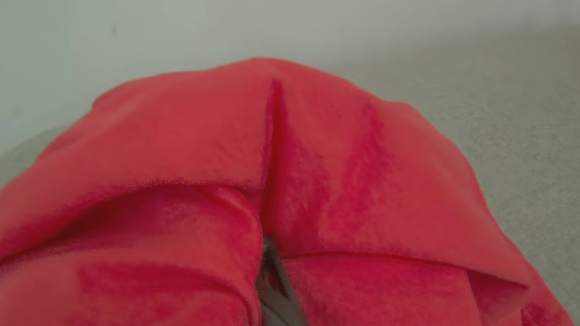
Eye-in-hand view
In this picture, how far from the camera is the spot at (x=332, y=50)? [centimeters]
46.1 centimeters from the camera.
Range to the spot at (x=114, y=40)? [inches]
It's 13.4 inches away.
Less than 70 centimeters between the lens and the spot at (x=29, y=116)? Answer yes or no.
Yes
